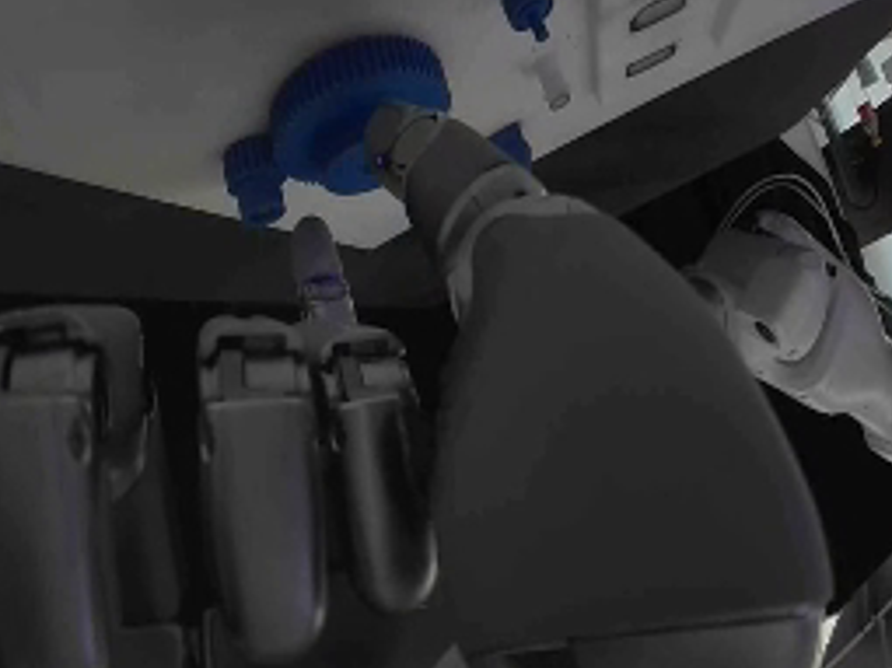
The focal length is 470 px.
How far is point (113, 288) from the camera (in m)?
0.204
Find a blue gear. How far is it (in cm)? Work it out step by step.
Location: (316, 124)
Opposite edges: (290, 174), (415, 43)
Apparent size = √((415 - 290)² + (174 - 43)²) = 181 px
Real size ≈ 5.4 cm
Distance from the camera = focal length · real size / apparent size = 470 · 5.4 / 181 = 14.0 cm
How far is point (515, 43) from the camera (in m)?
0.163
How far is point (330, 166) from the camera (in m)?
0.150
